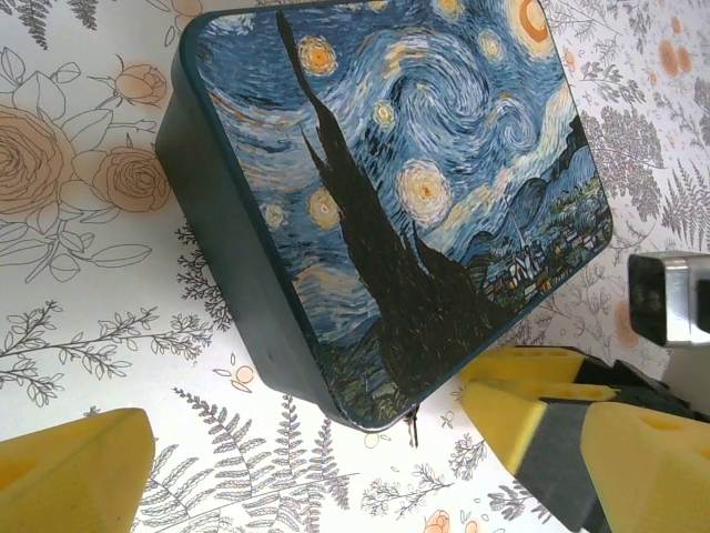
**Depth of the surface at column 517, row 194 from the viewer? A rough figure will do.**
~173 mm.

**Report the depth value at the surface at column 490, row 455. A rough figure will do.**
~253 mm.

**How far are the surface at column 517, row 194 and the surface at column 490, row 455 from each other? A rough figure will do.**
~162 mm.

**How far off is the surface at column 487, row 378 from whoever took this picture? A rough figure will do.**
~232 mm.

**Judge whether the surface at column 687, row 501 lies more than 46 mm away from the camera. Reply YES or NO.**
YES.

